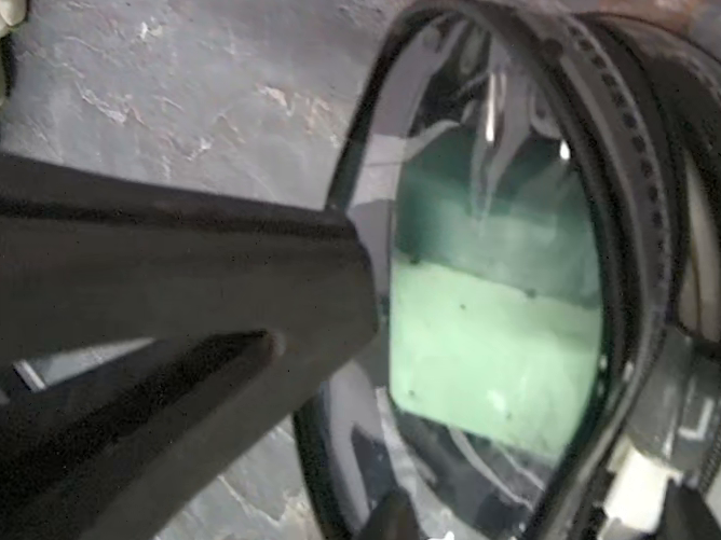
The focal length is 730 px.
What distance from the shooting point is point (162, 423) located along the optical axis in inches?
4.18

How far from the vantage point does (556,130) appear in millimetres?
88

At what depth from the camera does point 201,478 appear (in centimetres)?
11.0

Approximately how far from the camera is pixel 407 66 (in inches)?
4.35

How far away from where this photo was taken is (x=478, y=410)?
109 mm

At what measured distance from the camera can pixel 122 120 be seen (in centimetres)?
27.7

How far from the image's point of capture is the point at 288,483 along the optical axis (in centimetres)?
25.4

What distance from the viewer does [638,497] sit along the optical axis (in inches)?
4.20

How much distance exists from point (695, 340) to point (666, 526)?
22 millimetres

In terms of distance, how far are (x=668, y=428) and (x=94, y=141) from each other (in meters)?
0.251

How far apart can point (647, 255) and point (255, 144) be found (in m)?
0.150

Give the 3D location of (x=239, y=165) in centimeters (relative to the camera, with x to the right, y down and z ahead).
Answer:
(-3.4, -3.0, 22.9)

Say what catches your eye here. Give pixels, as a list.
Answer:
- white cable coil [703, 266]
- mint-green charger block [489, 344]

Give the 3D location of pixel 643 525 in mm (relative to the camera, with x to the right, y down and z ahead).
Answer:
(43, 35, 110)
